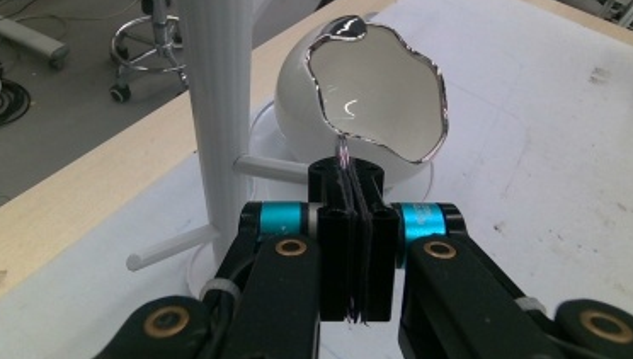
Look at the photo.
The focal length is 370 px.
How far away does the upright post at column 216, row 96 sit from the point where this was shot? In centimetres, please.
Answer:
11.6 centimetres.
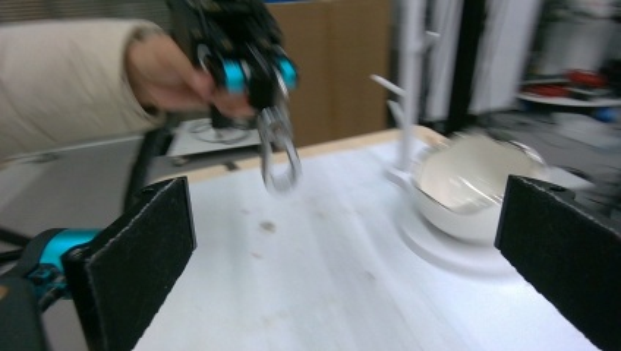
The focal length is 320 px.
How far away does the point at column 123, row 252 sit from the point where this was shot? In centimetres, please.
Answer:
6.0 centimetres.
